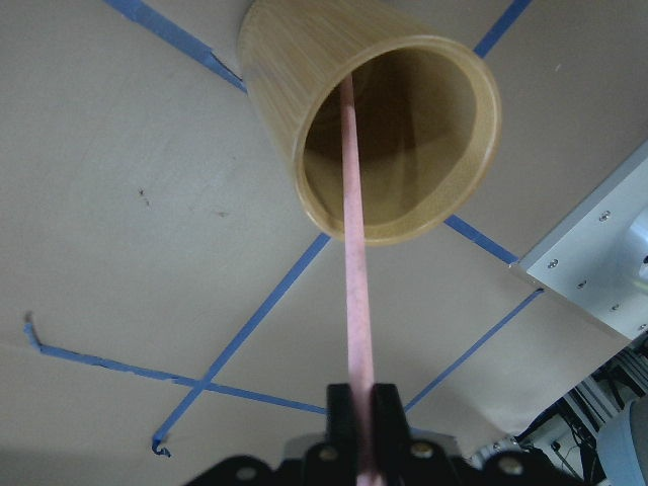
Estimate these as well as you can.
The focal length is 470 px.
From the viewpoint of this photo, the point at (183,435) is 45.5 centimetres away.
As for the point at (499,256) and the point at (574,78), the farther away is the point at (499,256).
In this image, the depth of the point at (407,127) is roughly 24.0 centimetres.
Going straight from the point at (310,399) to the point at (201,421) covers 10.7 centimetres.
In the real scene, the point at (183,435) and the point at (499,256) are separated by 34.4 centimetres, point to point.
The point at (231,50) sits 25.5 centimetres from the camera.
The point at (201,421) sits 44.9 centimetres from the camera.
